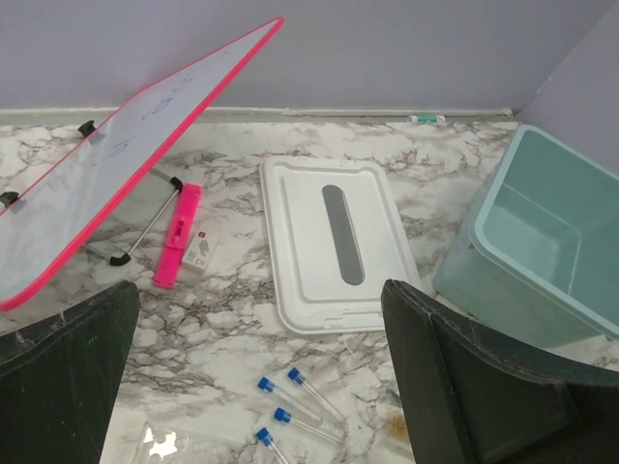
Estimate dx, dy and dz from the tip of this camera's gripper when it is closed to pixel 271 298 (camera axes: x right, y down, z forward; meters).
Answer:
(-0.033, 0.065, 0.391)

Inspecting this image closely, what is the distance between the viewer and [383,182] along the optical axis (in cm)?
68.9

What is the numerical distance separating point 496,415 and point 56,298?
19.90 inches

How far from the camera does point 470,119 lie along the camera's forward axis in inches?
35.41

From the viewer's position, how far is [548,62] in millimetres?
868

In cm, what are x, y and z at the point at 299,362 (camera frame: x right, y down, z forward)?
(-1.3, 15.8, 50.4)

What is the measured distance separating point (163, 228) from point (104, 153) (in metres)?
0.145

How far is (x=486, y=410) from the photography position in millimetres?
79

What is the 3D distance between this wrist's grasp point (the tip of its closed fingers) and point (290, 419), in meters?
0.368

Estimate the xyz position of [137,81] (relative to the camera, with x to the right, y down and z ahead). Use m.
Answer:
(-0.261, -0.228, 0.619)

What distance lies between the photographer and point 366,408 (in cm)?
49.7

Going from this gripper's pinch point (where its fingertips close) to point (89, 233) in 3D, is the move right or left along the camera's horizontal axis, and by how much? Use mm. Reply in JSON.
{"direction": "left", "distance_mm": 123}

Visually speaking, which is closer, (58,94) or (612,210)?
(58,94)

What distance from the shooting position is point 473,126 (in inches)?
34.69

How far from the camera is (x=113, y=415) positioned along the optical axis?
416 millimetres

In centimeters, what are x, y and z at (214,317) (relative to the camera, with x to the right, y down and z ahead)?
(-11.7, 10.5, 50.4)

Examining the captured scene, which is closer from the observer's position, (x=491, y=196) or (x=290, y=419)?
(x=290, y=419)

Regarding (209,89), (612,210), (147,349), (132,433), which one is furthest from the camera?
(612,210)

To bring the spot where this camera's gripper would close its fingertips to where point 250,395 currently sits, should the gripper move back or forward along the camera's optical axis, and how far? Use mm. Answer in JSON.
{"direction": "forward", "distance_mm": 318}

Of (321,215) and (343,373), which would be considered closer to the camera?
(343,373)

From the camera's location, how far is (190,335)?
483mm

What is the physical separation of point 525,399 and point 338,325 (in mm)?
473

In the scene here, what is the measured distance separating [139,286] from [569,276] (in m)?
0.631

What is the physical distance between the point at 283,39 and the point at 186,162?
24.0 centimetres

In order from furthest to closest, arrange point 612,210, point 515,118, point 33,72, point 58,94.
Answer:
point 515,118 → point 612,210 → point 58,94 → point 33,72

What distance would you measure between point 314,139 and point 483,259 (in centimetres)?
34.9

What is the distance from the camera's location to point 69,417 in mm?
94
